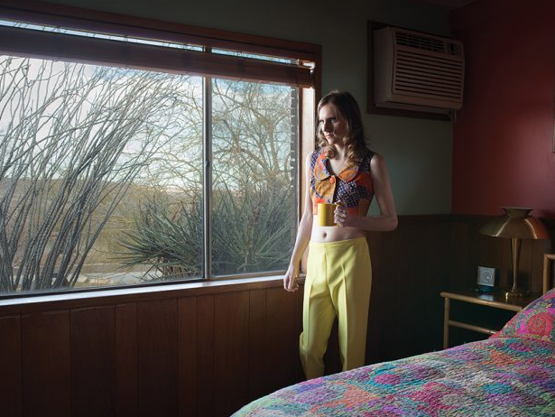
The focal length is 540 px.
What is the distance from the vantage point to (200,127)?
2.60m

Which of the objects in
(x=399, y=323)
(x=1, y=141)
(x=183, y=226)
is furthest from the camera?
(x=399, y=323)

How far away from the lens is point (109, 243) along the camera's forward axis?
242 centimetres

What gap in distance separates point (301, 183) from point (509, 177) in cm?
117

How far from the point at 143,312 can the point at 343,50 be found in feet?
5.56

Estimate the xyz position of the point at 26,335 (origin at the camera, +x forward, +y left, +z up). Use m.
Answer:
(2.12, 0.98, -0.50)

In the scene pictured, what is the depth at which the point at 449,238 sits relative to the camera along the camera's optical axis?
337 centimetres

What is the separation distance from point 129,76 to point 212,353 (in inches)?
52.0

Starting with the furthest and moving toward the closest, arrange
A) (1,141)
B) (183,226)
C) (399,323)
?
1. (399,323)
2. (183,226)
3. (1,141)

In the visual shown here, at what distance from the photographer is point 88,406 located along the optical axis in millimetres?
2257

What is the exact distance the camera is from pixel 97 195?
238 cm

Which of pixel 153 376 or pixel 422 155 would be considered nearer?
pixel 153 376

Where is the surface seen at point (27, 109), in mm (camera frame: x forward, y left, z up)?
(2218, 1022, 404)

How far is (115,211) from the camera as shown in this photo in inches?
95.4

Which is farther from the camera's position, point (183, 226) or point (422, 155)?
point (422, 155)

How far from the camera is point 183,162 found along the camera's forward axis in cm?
257

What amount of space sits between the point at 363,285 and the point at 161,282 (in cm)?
92

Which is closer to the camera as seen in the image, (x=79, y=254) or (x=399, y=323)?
(x=79, y=254)

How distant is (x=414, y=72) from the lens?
2.99 m

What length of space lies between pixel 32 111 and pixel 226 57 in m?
0.86

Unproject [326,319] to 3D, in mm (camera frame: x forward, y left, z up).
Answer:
(2416, -217, -493)

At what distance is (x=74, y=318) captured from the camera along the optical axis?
221 cm

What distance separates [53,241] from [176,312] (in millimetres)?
610
